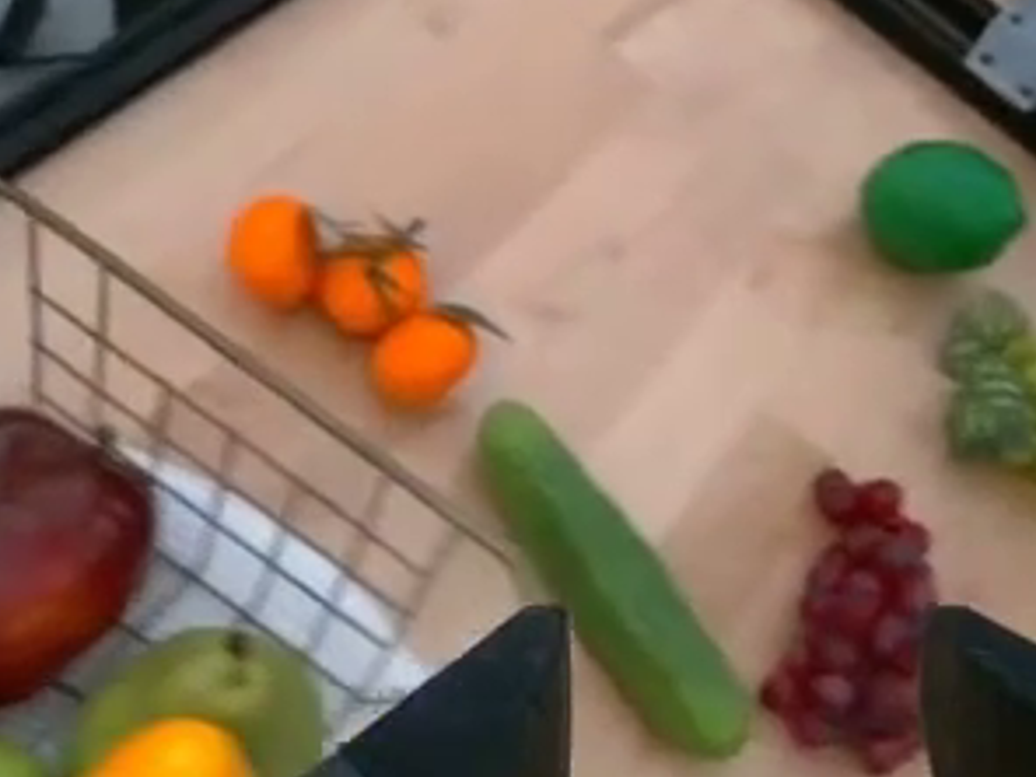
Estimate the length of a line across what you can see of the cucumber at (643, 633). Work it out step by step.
True span: about 16.2 cm
Endpoints: (491, 410), (726, 754)
Apparent span = sqrt((726 - 491)^2 + (754 - 410)^2) = 417 px
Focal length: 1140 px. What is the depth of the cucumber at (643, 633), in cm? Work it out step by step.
Depth = focal length * true span / apparent span = 1140 * 16.2 / 417 = 44.3 cm
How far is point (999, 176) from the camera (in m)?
0.577
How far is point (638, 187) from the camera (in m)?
0.573
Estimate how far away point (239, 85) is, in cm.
51.7
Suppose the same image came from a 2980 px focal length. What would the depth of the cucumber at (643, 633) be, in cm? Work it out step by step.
Depth = focal length * true span / apparent span = 2980 * 16.2 / 417 = 115.8 cm
